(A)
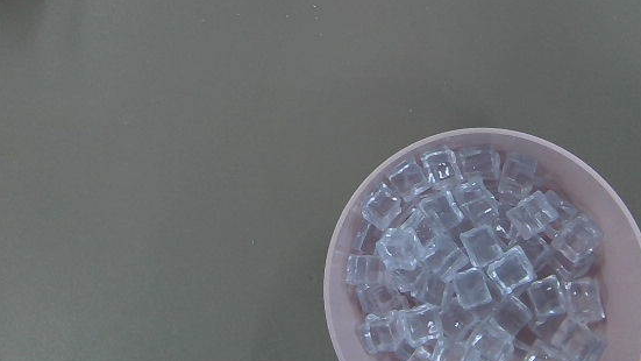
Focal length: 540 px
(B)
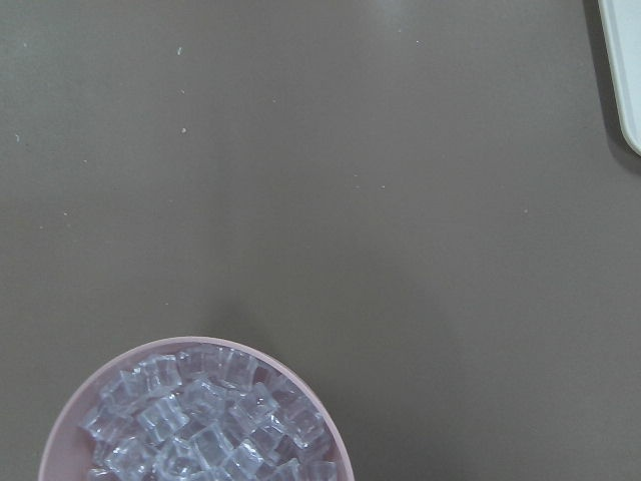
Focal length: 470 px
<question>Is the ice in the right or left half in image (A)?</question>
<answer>Right.</answer>
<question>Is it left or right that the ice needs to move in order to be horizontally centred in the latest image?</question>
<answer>Right.</answer>
